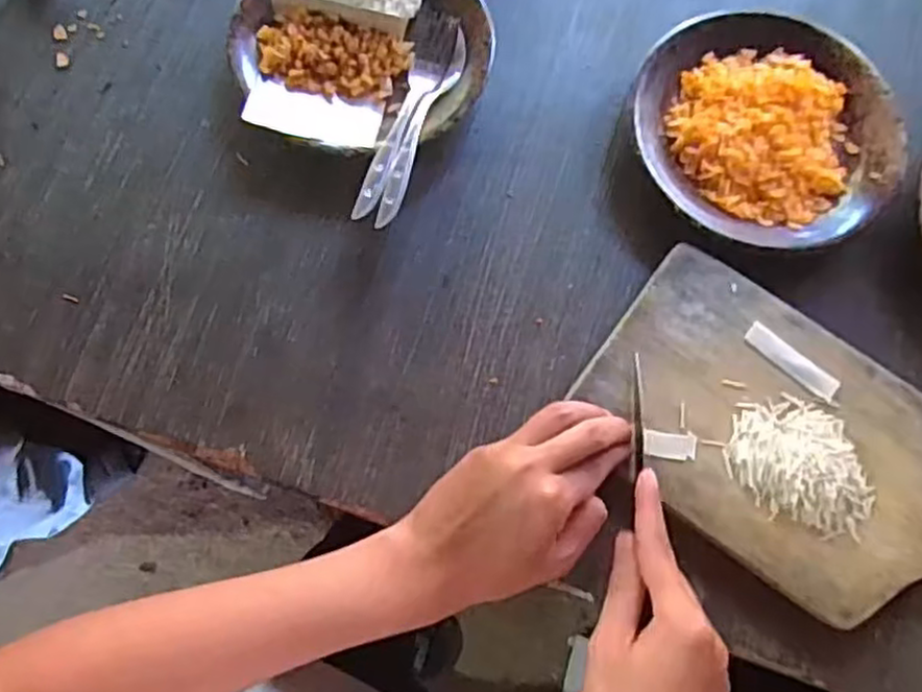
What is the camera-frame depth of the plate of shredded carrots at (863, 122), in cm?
52.5
